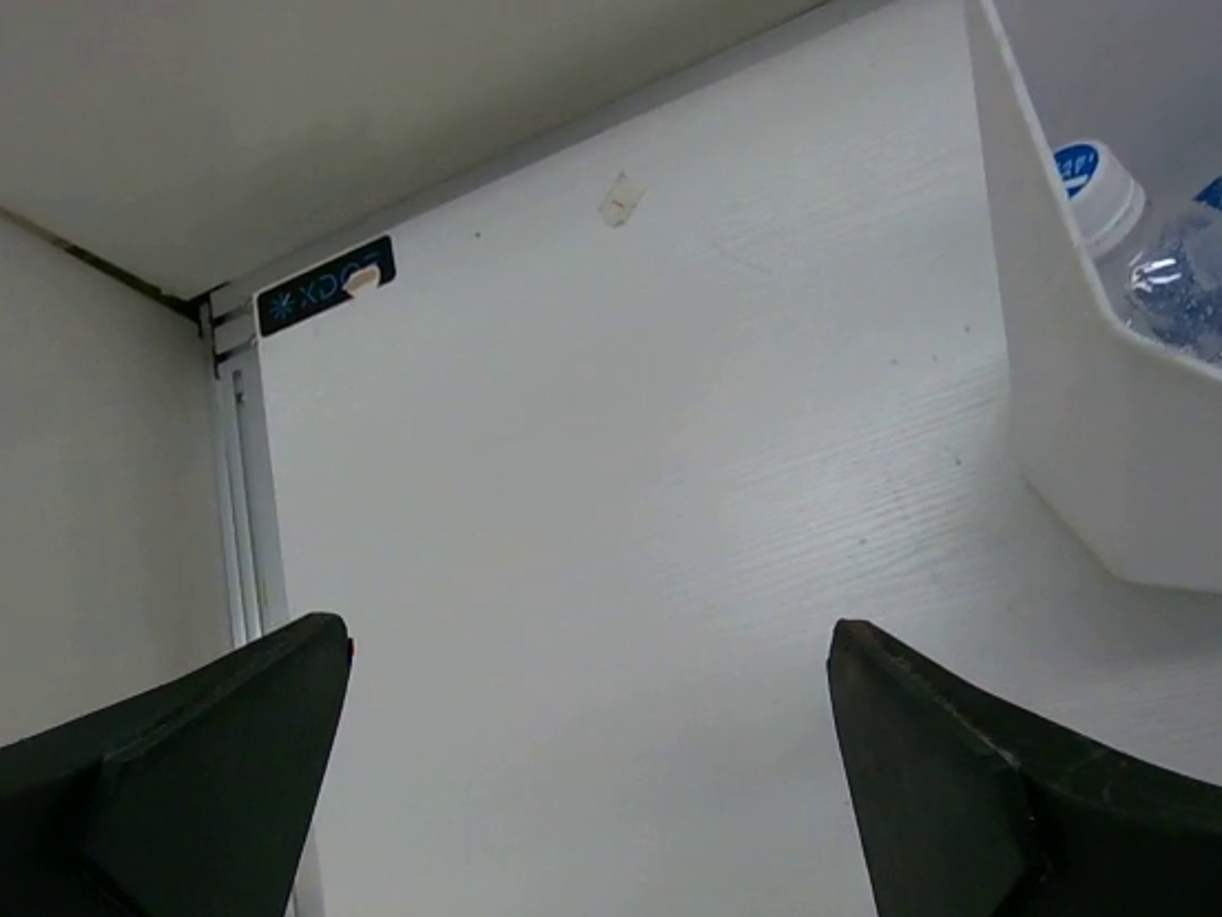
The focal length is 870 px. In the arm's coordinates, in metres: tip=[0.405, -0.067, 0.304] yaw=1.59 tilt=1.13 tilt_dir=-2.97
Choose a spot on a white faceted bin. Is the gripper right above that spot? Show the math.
White faceted bin: at (1130, 78)
Going straight down, the gripper lands at: (799, 701)
Offset right in the picture ≈ 0.122 m
Offset up in the picture ≈ 0.158 m
Picture right, in the arm's axes = (cos(yaw), sin(yaw)) = (cos(1.59), sin(1.59)) = (-0.019, 1.000)
Picture up, in the arm's axes = (-sin(yaw), cos(yaw)) = (-1.000, -0.019)
Move = offset right × picture right + offset up × picture up = 0.122 × (-0.019, 1.000) + 0.158 × (-1.000, -0.019) = (-0.160, 0.119) m
Target = tip + move = (0.405, -0.067) + (-0.160, 0.119) = (0.245, 0.052) m
Length of the move = √((-0.160)² + 0.119²) = 0.199 m
Lined up (within 0.02 m)? 0.199 ≥ 0.02, so no
